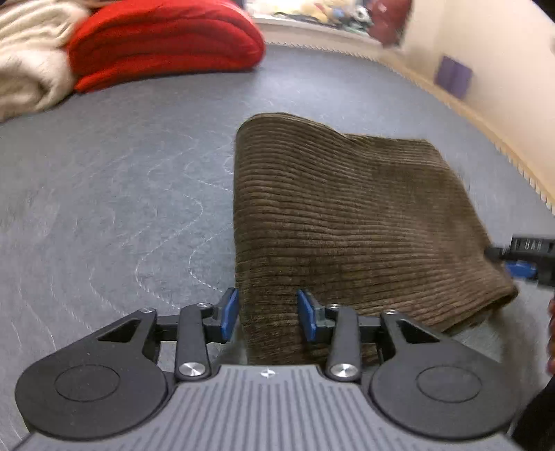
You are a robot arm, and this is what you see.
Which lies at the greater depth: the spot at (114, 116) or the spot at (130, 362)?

the spot at (114, 116)

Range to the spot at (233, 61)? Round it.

25 inches

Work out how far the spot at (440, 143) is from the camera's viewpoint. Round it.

20 inches

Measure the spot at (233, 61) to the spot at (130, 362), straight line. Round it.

31 inches

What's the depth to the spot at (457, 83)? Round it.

37 inches

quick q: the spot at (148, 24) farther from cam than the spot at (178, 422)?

yep

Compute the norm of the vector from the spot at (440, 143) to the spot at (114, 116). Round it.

29 inches

